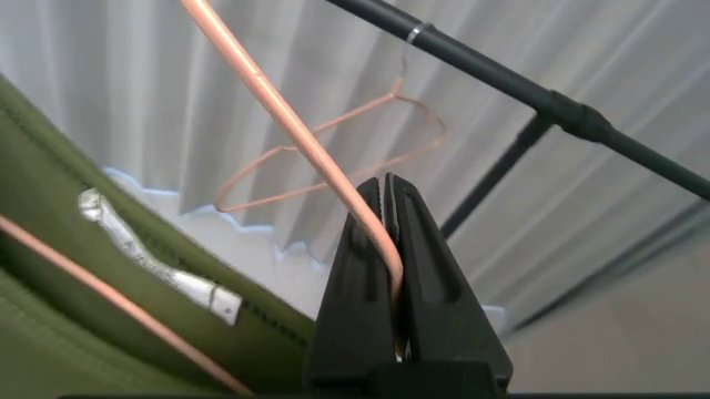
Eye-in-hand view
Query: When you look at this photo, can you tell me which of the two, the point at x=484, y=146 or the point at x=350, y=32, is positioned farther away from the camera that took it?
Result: the point at x=484, y=146
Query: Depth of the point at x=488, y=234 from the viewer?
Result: approximately 4.6 ft
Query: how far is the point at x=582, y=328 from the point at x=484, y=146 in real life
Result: approximately 2.6 ft
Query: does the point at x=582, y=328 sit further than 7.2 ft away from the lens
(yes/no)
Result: no
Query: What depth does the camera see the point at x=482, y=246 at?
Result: approximately 4.7 ft
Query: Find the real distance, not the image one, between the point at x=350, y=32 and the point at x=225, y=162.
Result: approximately 2.1 ft
